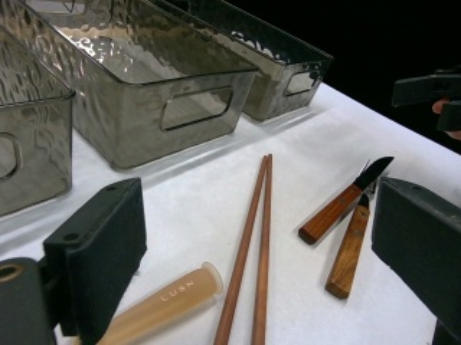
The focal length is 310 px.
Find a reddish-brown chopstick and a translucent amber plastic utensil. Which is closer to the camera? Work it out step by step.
Reddish-brown chopstick: pixel (235, 283), depth ≈ 19.6 cm
Translucent amber plastic utensil: pixel (190, 291), depth ≈ 17.2 cm
Comparison: 17.2 < 19.6
Answer: translucent amber plastic utensil
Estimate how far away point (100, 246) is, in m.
0.070
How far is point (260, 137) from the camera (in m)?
0.361
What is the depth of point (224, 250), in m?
0.219
